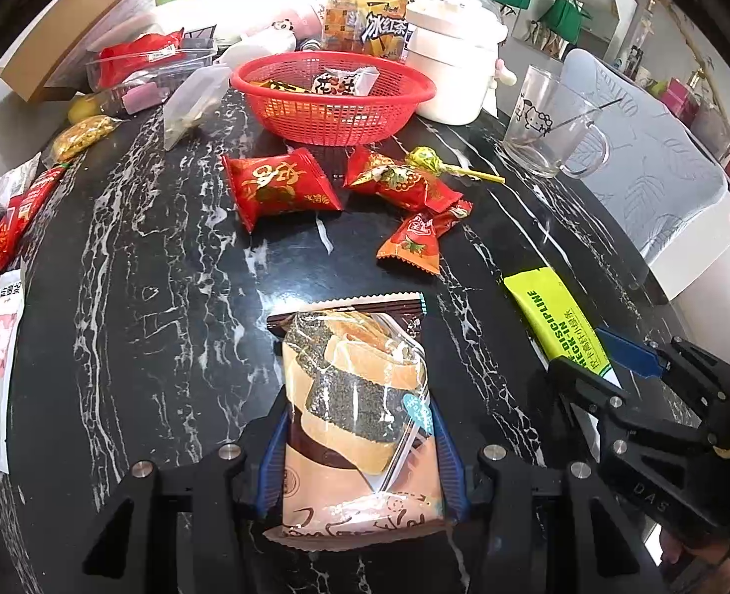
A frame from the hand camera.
checking depth order, the surface at (x=150, y=313) or the surface at (x=485, y=109) nearer the camera?
=> The surface at (x=150, y=313).
Range to the surface at (x=195, y=258) in centimetres?
=> 15.6 centimeters.
How far apart, point to point, are the surface at (x=150, y=313) and the surface at (x=195, y=258) in centimetres?
=> 4.1 centimeters.
Which is at less depth: the surface at (x=291, y=465) or the surface at (x=241, y=343)?
=> The surface at (x=291, y=465).
I want to know how far the surface at (x=133, y=190) is from the camera. Use centimetres.
=> 18.3 centimeters.
What is the depth value of the surface at (x=582, y=283) in centimetres?
=> 19.6 centimeters.
